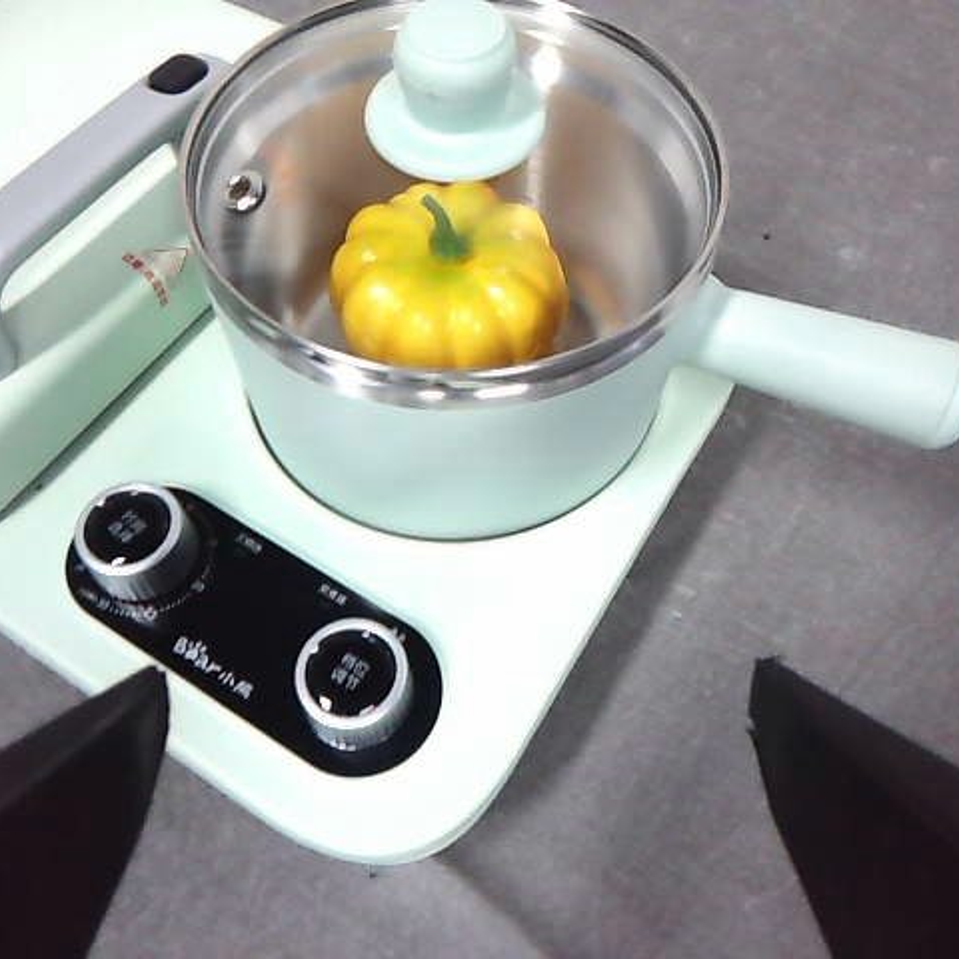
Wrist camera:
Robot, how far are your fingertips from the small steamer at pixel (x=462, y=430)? 12.6 cm
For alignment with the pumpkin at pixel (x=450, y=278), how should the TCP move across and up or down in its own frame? left 0.3 cm; up 2.7 cm
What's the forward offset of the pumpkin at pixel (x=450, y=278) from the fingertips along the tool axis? 19.0 cm
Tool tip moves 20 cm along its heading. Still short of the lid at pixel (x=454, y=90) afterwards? no
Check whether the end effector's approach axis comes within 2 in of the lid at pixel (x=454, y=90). no
